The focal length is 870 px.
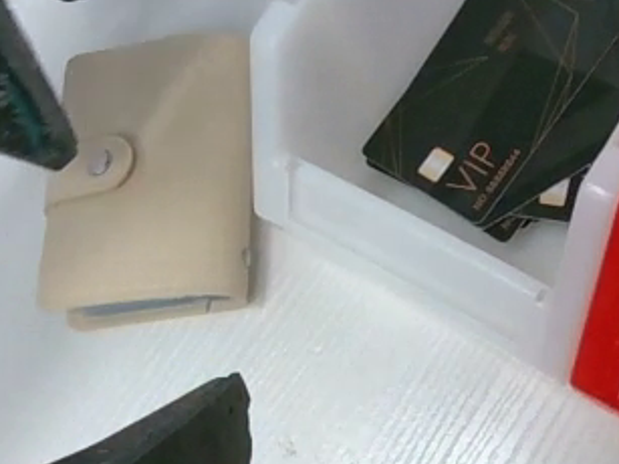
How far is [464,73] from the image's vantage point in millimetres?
306

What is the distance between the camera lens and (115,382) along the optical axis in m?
0.335

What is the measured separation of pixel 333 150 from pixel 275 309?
0.062 meters

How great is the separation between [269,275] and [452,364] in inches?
3.06

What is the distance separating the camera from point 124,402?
0.331 metres

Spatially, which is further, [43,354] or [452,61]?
[43,354]

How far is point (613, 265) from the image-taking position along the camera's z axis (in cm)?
20.8

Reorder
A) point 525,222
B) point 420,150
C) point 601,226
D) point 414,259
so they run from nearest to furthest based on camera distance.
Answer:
point 601,226, point 414,259, point 525,222, point 420,150

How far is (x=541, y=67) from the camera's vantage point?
0.295 meters

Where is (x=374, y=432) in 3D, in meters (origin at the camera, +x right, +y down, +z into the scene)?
(0.022, 0.066, 0.287)

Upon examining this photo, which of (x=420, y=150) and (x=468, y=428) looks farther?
(x=420, y=150)

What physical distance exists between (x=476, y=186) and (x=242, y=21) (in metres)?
0.135

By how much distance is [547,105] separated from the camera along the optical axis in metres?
0.289

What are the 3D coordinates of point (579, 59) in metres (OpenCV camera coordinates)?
(0.092, -0.060, 0.291)

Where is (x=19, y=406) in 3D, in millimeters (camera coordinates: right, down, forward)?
(-104, 65, 348)

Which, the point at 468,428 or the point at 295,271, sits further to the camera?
the point at 295,271

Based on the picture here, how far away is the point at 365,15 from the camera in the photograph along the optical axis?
0.285 meters

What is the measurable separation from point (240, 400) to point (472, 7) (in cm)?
21.2

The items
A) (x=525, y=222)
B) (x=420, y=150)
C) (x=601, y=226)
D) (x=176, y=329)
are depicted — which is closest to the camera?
(x=601, y=226)

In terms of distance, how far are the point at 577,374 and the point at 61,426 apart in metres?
0.196

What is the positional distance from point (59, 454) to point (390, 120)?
0.554 ft

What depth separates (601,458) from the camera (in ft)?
0.831

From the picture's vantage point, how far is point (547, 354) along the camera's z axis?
236 mm
